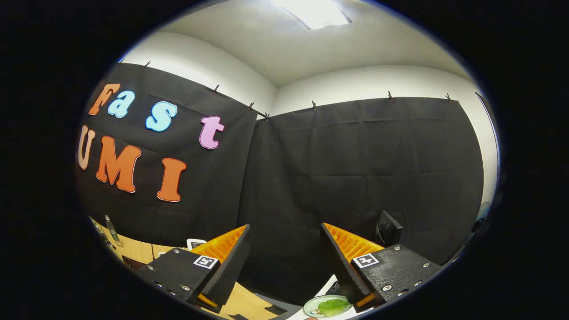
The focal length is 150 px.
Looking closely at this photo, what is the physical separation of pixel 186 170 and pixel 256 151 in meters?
0.56

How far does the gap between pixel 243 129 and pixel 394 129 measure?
1025 millimetres

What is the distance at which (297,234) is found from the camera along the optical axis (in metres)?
0.73

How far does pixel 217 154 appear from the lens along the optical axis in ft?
2.88

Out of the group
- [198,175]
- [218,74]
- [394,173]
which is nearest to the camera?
[394,173]

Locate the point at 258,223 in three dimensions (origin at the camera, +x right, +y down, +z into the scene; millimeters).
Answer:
(-185, 484, 920)

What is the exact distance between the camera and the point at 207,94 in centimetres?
81.4

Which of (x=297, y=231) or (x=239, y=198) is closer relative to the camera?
(x=297, y=231)

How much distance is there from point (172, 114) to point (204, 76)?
3.661 ft

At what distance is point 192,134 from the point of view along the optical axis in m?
0.74

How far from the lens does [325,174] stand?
0.74m

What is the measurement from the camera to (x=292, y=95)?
1.88m

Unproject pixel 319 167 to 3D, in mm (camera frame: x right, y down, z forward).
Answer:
(195, 24, 781)

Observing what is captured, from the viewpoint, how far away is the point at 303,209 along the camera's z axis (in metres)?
0.77

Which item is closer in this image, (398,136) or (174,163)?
(398,136)

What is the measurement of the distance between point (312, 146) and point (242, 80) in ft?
5.52

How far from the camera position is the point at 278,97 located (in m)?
2.07

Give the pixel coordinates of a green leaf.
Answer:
(328, 306)
